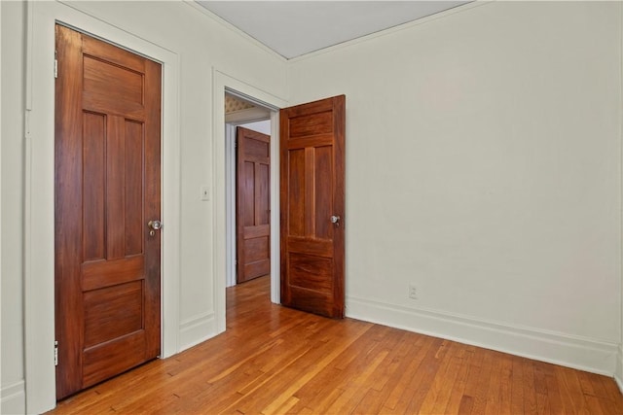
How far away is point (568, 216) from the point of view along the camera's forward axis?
2291 millimetres

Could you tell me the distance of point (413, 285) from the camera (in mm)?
2889

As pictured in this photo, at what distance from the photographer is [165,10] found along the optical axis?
237 cm

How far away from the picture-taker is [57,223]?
1.82 metres

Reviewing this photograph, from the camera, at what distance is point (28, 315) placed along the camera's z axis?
5.57 ft

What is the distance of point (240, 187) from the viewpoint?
449 cm

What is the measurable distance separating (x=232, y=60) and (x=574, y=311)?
3377 mm

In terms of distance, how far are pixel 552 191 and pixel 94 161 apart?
3108mm

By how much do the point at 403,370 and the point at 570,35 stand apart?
263 centimetres

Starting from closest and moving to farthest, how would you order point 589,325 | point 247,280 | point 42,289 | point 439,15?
point 42,289 < point 589,325 < point 439,15 < point 247,280

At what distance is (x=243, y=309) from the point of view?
3416 mm

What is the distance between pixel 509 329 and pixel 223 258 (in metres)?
2.39

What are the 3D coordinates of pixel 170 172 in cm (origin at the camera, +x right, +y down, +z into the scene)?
(-105, -26, 239)

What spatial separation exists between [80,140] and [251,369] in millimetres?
1811

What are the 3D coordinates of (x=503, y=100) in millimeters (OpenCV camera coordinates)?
(1493, -832, 2496)

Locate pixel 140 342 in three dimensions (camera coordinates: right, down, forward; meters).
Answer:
(-1.19, 0.94, 2.23)

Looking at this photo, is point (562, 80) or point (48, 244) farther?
point (562, 80)

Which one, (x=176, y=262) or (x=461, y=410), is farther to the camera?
(x=176, y=262)

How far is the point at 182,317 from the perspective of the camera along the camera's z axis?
2.49m

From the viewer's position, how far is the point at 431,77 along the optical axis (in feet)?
9.17

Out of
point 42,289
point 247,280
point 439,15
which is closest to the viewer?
point 42,289

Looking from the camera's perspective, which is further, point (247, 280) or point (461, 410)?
point (247, 280)

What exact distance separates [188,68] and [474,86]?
2.30 metres
